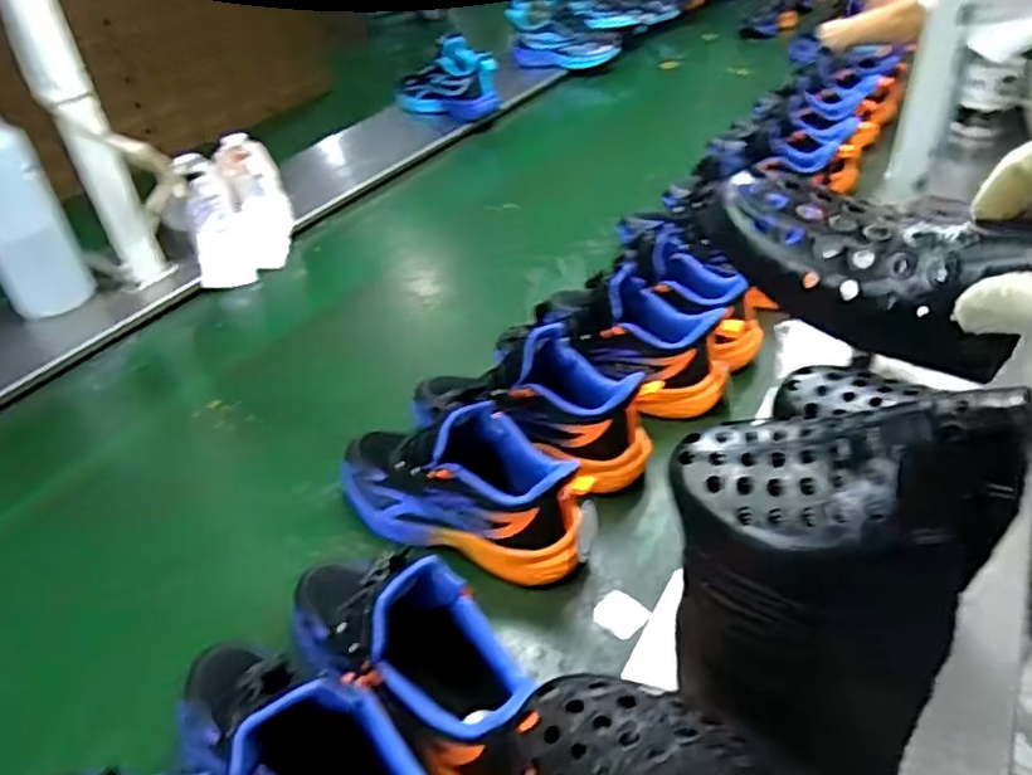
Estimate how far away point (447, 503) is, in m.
0.585
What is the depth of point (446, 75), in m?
1.542
